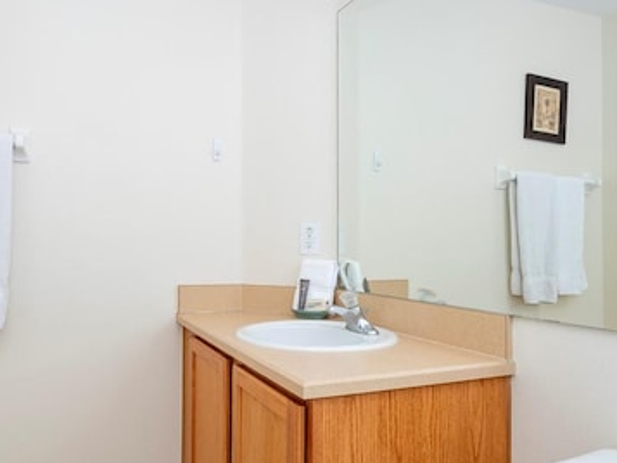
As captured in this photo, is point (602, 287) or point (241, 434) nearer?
point (602, 287)

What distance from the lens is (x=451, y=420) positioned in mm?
1164

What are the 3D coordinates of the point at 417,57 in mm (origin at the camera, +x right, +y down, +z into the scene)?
(338, -556, 1633)

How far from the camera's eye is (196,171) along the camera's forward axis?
195cm

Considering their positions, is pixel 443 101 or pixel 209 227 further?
pixel 209 227

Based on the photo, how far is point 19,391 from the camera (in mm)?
1645

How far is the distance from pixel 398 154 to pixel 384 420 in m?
0.91

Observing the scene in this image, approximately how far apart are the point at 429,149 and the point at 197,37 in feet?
3.41

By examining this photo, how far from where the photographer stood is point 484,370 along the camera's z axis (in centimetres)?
120

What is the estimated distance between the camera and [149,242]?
186 centimetres

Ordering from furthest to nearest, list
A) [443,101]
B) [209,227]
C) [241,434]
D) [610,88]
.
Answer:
[209,227], [443,101], [241,434], [610,88]

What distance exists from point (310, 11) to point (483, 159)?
94 cm

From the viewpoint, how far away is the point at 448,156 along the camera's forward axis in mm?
1540

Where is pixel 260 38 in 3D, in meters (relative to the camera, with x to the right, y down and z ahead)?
(-0.20, -0.78, 2.00)

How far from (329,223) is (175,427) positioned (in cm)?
100

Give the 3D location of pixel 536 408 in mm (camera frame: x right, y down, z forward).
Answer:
(511, 403, 1197)

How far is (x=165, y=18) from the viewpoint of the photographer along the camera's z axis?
1.90 meters

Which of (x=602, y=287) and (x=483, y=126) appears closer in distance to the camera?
(x=602, y=287)

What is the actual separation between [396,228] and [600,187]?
2.21 feet

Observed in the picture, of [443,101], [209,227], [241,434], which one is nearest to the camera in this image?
[241,434]

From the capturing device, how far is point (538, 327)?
3.92 ft

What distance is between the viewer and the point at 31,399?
5.45ft

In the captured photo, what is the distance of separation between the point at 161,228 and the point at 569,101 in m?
1.38
